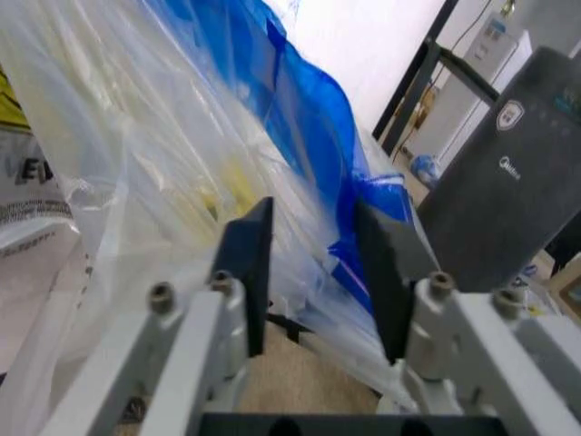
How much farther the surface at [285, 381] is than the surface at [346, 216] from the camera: 19.1 inches.
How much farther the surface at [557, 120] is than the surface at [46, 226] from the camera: 9.9 inches.
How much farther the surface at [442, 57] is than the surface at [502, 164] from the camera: 16.0 inches.
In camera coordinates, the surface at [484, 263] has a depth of 23.9 inches.
